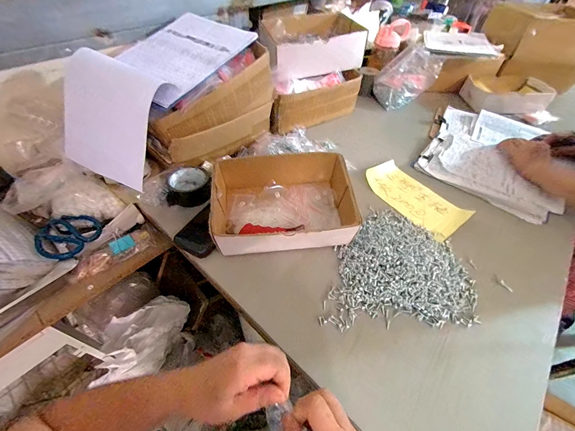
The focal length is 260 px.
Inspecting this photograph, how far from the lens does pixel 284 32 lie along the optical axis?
34.12 inches

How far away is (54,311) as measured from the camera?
49.2 cm

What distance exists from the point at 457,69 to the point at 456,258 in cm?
85.3

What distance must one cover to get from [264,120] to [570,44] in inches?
45.78

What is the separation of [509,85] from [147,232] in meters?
1.437

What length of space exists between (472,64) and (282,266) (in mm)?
1069

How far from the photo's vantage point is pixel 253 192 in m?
0.564

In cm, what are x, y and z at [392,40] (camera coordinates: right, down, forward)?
(40.2, -66.9, 98.1)

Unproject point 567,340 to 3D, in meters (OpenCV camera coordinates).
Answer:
(1.371, 0.611, 1.255)

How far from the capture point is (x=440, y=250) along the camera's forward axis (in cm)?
49.3

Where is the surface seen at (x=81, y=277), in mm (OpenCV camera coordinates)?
(-423, 127, 527)

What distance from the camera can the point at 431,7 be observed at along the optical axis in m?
1.522

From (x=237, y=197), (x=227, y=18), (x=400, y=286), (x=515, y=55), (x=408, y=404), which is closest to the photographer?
(x=408, y=404)

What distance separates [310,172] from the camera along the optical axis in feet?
1.866

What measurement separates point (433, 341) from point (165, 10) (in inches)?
36.70

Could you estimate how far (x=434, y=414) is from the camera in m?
0.345

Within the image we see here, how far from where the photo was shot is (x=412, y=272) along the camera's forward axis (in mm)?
435

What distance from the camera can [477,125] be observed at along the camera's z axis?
0.822 meters

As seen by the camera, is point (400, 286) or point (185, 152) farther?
point (185, 152)

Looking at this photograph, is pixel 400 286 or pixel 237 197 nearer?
pixel 400 286

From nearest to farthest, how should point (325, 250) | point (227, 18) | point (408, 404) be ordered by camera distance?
point (408, 404) < point (325, 250) < point (227, 18)

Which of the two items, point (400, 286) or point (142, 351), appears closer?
point (400, 286)

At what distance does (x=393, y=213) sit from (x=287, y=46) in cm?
54.0
